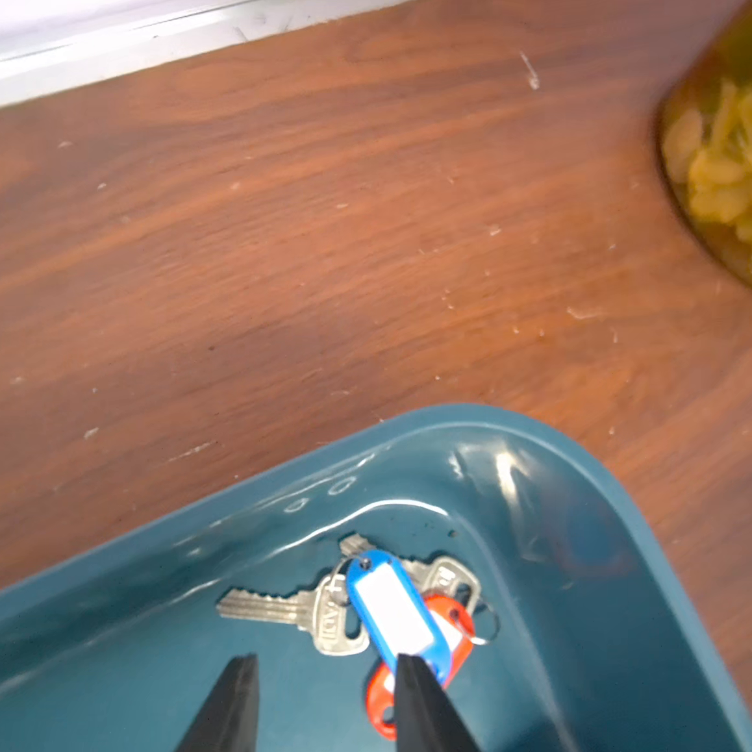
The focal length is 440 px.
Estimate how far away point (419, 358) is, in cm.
18.4
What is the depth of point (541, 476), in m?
0.119
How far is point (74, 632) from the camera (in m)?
0.137
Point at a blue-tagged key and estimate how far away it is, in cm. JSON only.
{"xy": [396, 617], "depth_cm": 14.7}
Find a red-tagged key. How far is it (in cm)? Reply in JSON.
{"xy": [452, 617], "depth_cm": 15.2}
